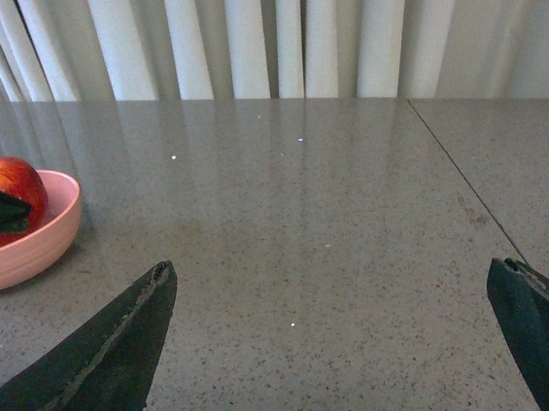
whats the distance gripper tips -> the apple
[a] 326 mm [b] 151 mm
[a] 326 mm
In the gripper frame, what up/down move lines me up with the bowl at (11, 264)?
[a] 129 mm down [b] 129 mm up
[a] 129 mm down
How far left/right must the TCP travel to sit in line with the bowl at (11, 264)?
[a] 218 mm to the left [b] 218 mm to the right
[a] 218 mm to the left
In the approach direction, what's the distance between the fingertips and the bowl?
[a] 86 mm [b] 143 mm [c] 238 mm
[b] 143 mm
